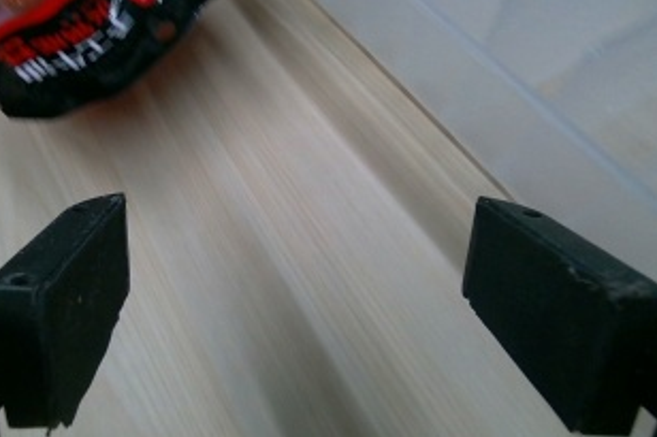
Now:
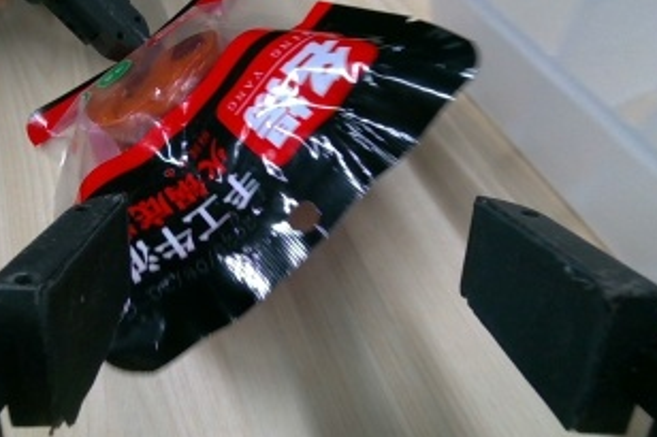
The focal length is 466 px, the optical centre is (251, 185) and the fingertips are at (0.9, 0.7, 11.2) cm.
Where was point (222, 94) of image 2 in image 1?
out of view
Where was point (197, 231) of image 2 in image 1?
[87, 55]
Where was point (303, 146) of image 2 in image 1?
out of view
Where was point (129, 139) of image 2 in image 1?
[30, 7]
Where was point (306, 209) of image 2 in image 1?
[167, 28]
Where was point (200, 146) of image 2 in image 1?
[88, 2]
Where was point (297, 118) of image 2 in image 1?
out of view
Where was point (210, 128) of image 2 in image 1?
out of view
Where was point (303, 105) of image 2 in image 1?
out of view
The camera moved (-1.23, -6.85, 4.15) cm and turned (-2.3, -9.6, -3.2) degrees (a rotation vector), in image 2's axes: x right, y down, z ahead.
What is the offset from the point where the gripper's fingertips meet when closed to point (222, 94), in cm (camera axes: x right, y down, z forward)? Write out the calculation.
Match in image 1: out of view, so can't triangulate
Depth by eye ≈ 13.6 cm
Right of the camera = (x − centre x) × depth ÷ focal length = (222 − 251) × 13.6 ÷ 466 = -0.8 cm
Down from the camera = (y − centre y) × depth ÷ focal length = (94 − 185) × 13.6 ÷ 466 = -2.7 cm
From the fingertips = (right, down, depth) − fingertips = (-0.8, -2.7, 13.6) − (0.9, 0.7, 11.2) = (-1.7, -3.4, 2.4) cm
Between the fingers? no
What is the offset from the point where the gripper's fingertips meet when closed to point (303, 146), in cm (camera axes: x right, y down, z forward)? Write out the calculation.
Match in image 1: out of view, so can't triangulate
Depth by eye ≈ 11.7 cm
Right of the camera = (x − centre x) × depth ÷ focal length = (303 − 251) × 11.7 ÷ 466 = 1.3 cm
Down from the camera = (y − centre y) × depth ÷ focal length = (146 − 185) × 11.7 ÷ 466 = -1.0 cm
From the fingertips = (right, down, depth) − fingertips = (1.3, -1.0, 11.7) − (0.9, 0.7, 11.2) = (0.4, -1.7, 0.5) cm
Between the fingers? maybe
